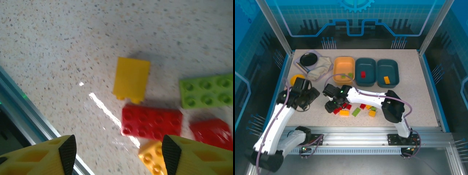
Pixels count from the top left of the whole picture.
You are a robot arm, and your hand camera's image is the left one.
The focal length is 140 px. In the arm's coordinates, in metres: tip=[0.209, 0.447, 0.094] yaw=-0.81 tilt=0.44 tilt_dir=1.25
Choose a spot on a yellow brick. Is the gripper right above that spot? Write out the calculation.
Yellow brick: pixel (131, 78)
Going straight down, the gripper lands at: (131, 117)
Offset right in the picture ≈ 0.001 m
Offset up in the picture ≈ 0.040 m
Picture right, in the arm's axes = (cos(yaw), sin(yaw)) = (cos(-0.81), sin(-0.81)) = (0.689, -0.724)
Picture up, in the arm's axes = (-sin(yaw), cos(yaw)) = (0.724, 0.689)
Move = offset right × picture right + offset up × picture up = 0.001 × (0.689, -0.724) + 0.040 × (0.724, 0.689) = (0.030, 0.027) m
New position = tip + move = (0.209, 0.447) + (0.030, 0.027) = (0.239, 0.474) m
Length of the move = √(0.030² + 0.027²) = 0.040 m
Lined up (within 0.02 m)? 0.040 ≥ 0.02, so no
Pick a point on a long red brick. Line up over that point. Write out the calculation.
Long red brick: pixel (151, 122)
Going straight down, the gripper lands at: (131, 117)
Offset right in the picture ≈ 0.021 m
Offset up in the picture ≈ -0.004 m
Picture right, in the arm's axes = (cos(yaw), sin(yaw)) = (cos(-0.81), sin(-0.81)) = (0.689, -0.724)
Picture up, in the arm's axes = (-sin(yaw), cos(yaw)) = (0.724, 0.689)
Move = offset right × picture right + offset up × picture up = 0.021 × (0.689, -0.724) + (-0.004) × (0.724, 0.689) = (0.012, -0.018) m
New position = tip + move = (0.209, 0.447) + (0.012, -0.018) = (0.221, 0.429) m
Length of the move = √(0.012² + (-0.018)²) = 0.022 m
Lined up already (within 0.02 m)? 0.022 ≥ 0.02, so no
